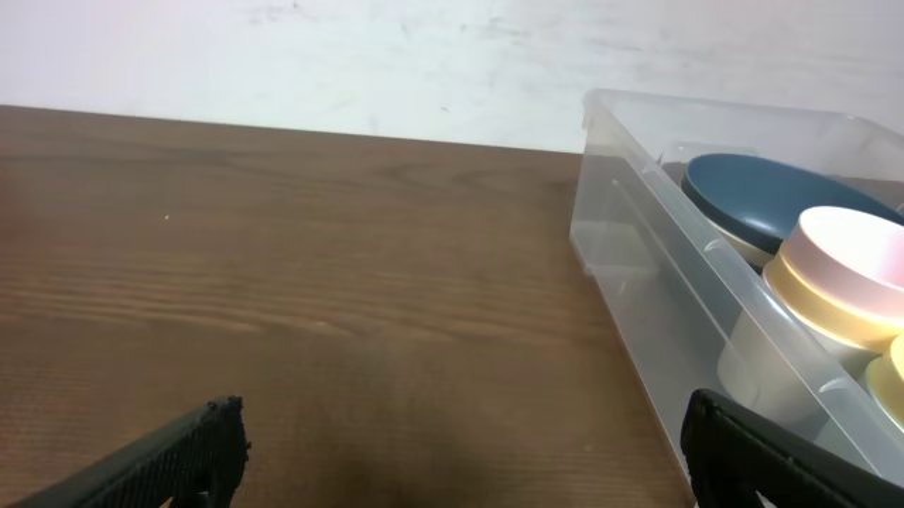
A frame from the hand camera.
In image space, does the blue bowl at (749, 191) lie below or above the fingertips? Above
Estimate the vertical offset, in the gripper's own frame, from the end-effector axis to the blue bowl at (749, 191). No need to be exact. 6 cm down
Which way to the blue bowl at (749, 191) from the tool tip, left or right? Right
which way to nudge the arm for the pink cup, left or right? Right
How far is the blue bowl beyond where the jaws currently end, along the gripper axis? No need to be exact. 32 cm
